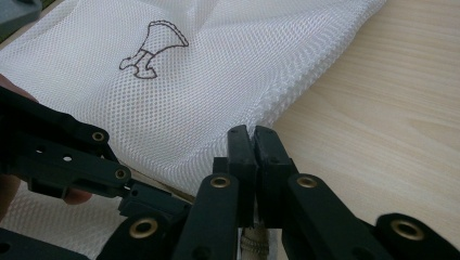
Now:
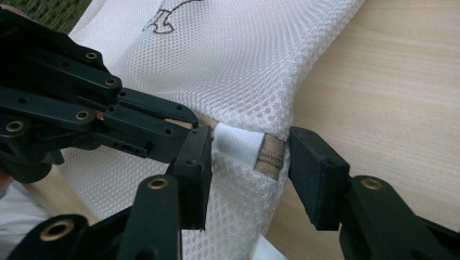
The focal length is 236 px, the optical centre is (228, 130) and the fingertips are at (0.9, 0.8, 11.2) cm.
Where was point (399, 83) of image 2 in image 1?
[360, 167]
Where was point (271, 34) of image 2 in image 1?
[254, 87]
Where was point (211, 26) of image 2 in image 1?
[195, 76]
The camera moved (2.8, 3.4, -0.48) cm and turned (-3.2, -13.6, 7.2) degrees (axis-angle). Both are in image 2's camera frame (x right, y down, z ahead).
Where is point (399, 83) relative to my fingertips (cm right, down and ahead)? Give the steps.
Same point in image 1: (360, 167)
Lens distortion: small
With the camera's turn undone = (360, 167) rotated by (3.2, 13.6, -7.2) degrees = (449, 135)
Shift in y = 135 − 83 = 52 px
Pixels from centre = 135 − 130 = 5 px
Depth = (focal length × move down − pixels from centre × move ahead) ÷ shift = (236 × 3.4 − 5 × (-0.48)) ÷ 52 = (802.4 − (-2.4)) ÷ 52 = 804.8 ÷ 52 = 15.5 cm
Right of the camera = (x − centre x) × depth ÷ focal length = (399 − 228) × 15.5 ÷ 236 = 11.2 cm
Down from the camera = (y − centre y) × depth ÷ focal length = (83 − 130) × 15.5 ÷ 236 = -3.1 cm
Offset = (right, down, depth) − fingertips = (11.2, -3.1, 15.5) − (0.9, 0.8, 11.2) = (10.3, -3.9, 4.3) cm
Between the fingers? no
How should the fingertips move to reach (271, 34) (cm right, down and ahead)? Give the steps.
Same point in image 1: (254, 87)
Lens distortion: small
With the camera's turn undone = (254, 87) rotated by (3.2, 13.6, -7.2) degrees = (307, 64)
Shift in x = 307 − 271 = 36 px
Pixels from centre = 307 − 228 = 79 px
Depth = (focal length × move right − pixels from centre × move ahead) ÷ shift = (236 × 2.8 − 79 × (-0.48)) ÷ 36 = (660.8 − (-37.92)) ÷ 36 = 698.72 ÷ 36 = 19.4 cm
Right of the camera = (x − centre x) × depth ÷ focal length = (271 − 228) × 19.4 ÷ 236 = 3.5 cm
Down from the camera = (y − centre y) × depth ÷ focal length = (34 − 130) × 19.4 ÷ 236 = -7.9 cm
Offset = (right, down, depth) − fingertips = (3.5, -7.9, 19.4) − (0.9, 0.8, 11.2) = (2.6, -8.7, 8.2) cm
Between the fingers? no
